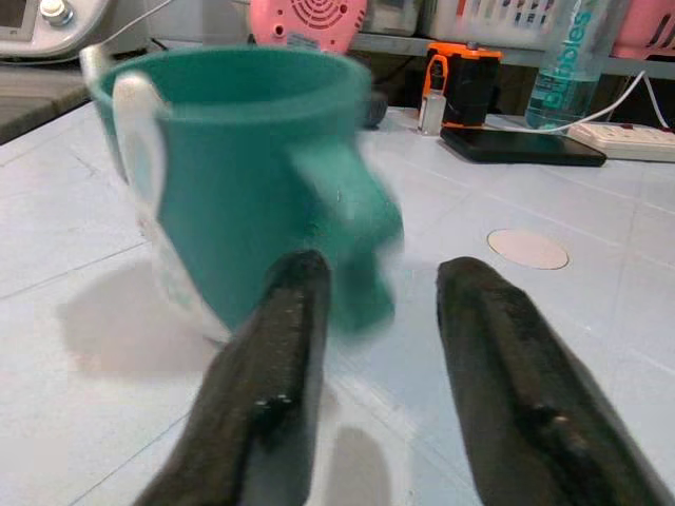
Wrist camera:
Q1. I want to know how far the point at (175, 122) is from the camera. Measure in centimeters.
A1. 10.4 cm

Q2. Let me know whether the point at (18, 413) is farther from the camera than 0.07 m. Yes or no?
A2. Yes

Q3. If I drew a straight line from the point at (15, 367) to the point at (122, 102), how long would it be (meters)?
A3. 0.108 m

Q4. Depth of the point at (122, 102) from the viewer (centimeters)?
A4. 10.4 cm

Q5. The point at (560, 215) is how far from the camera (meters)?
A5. 0.303 m

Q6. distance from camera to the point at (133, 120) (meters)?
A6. 0.103 m

